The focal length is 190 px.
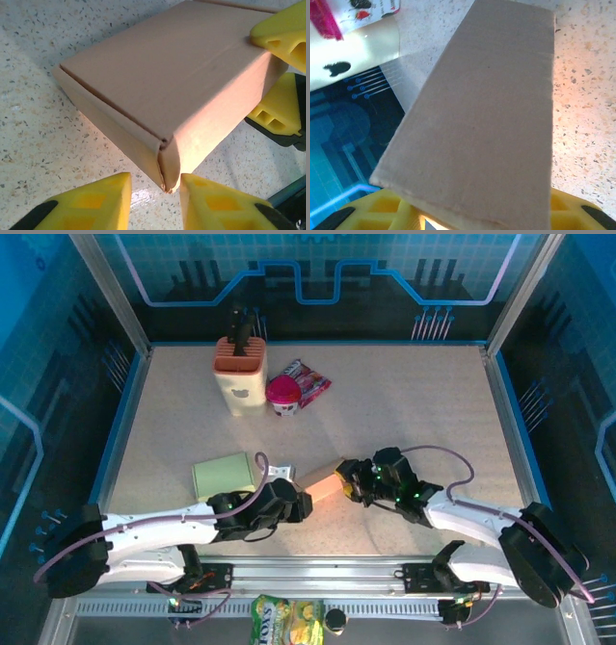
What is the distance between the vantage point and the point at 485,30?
0.310 ft

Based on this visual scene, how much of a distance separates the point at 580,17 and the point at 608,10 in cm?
1.2

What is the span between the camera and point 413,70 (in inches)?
14.46

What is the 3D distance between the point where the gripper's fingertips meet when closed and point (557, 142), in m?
0.087

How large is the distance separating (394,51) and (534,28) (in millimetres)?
345

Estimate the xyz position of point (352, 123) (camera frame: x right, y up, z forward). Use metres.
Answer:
(-0.412, -0.024, 0.690)

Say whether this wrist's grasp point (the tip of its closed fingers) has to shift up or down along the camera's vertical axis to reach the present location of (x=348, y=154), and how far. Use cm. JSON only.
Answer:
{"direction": "down", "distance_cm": 10.0}

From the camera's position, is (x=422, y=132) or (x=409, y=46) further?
(x=409, y=46)

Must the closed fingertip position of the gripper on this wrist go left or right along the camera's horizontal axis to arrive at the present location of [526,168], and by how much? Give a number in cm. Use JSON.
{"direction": "right", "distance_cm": 1.9}

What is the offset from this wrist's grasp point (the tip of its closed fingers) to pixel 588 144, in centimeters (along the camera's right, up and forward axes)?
(8.0, 1.7, 2.8)

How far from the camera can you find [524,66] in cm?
8.2

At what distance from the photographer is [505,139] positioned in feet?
0.214

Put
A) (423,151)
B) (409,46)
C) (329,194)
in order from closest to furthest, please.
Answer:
(423,151), (409,46), (329,194)

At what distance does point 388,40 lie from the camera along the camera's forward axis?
34.1cm

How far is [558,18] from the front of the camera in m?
0.102

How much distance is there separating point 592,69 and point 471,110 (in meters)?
0.075

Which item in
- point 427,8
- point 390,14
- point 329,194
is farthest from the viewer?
point 329,194

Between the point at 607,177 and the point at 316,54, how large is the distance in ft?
1.240

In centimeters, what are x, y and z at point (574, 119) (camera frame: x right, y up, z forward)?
(7.2, -0.2, 12.2)

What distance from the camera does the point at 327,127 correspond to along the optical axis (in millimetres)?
659

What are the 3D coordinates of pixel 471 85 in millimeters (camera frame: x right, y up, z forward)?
(3, 13, 77)

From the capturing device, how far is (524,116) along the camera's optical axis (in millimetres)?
70

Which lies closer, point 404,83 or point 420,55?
point 420,55

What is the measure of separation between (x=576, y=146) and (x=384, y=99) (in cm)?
74.3

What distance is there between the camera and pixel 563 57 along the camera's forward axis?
110mm

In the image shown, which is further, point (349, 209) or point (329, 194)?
point (329, 194)
